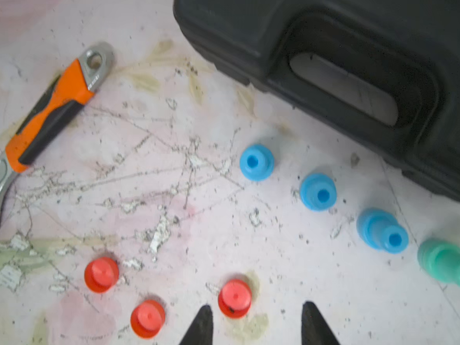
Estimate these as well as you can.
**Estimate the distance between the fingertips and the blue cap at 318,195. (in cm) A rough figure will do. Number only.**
9

